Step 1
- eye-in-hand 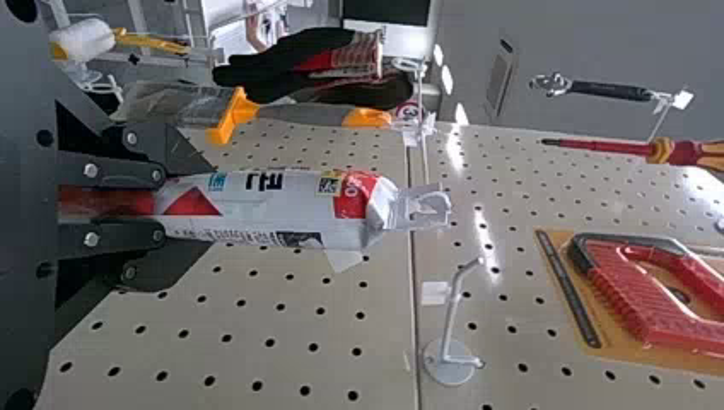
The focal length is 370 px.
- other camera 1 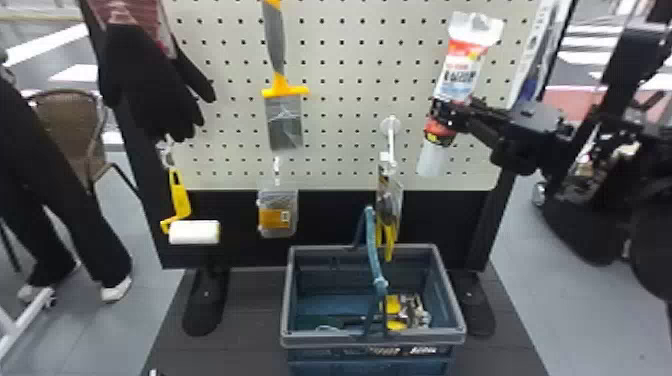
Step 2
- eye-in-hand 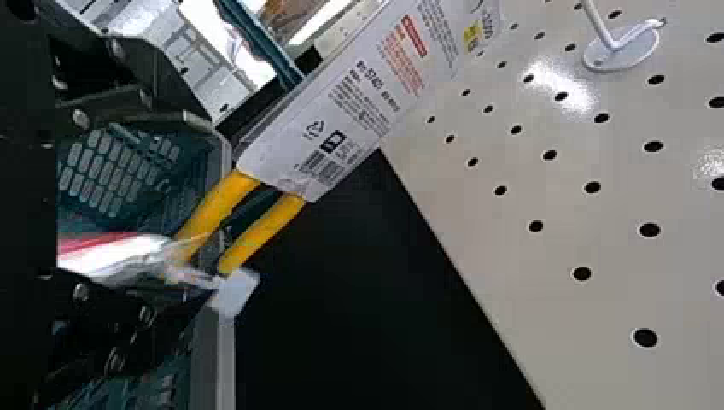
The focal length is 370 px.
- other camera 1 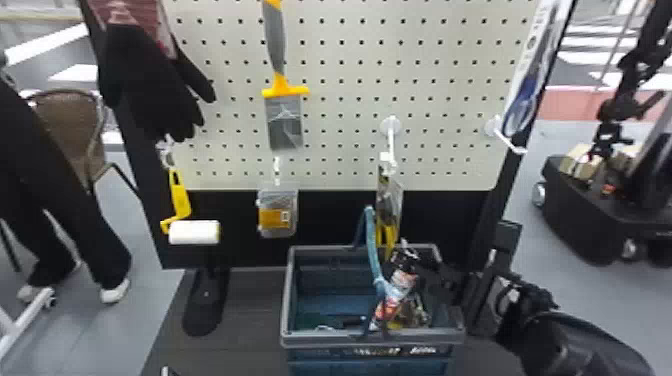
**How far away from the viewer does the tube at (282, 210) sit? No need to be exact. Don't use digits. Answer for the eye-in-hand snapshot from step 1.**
Four inches.

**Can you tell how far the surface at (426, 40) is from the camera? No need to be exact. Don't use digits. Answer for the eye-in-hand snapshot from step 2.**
Six inches.

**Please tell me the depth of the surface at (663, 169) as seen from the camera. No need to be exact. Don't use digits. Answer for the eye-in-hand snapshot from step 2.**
Six inches.

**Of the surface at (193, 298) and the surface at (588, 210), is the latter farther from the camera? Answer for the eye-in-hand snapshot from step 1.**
Yes.

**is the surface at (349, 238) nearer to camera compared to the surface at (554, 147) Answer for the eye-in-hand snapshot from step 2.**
No.

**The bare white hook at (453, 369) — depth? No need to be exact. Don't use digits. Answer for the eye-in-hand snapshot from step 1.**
Nine inches.

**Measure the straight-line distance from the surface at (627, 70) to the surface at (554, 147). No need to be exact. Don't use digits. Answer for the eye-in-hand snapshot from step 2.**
Two inches.

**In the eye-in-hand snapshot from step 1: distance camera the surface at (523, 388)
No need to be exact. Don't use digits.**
Nine inches.

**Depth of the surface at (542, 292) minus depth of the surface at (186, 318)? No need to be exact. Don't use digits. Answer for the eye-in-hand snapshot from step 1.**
Two inches.

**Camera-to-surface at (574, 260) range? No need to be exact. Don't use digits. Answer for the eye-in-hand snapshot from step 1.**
Nine inches.

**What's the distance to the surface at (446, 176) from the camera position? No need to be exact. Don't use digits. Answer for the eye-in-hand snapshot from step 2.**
Eight inches.

